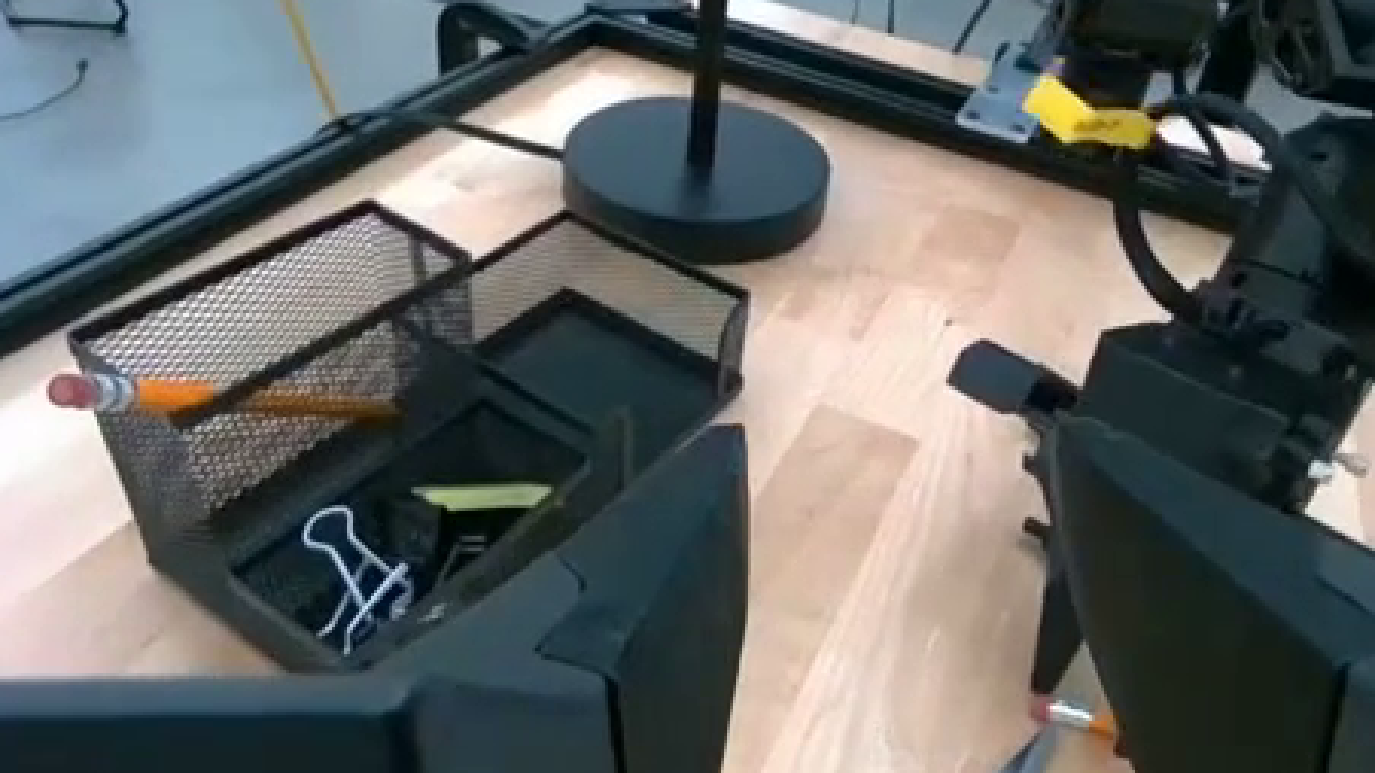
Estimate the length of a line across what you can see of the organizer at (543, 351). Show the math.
Actual size ≈ 21.9 cm
Edges: (141, 531), (712, 280)
Size in the image = sqrt((712 - 141)^2 + (531 - 280)^2) = 624 px
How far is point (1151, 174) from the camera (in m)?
0.639
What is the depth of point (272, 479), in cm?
30.9
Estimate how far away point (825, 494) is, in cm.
39.6
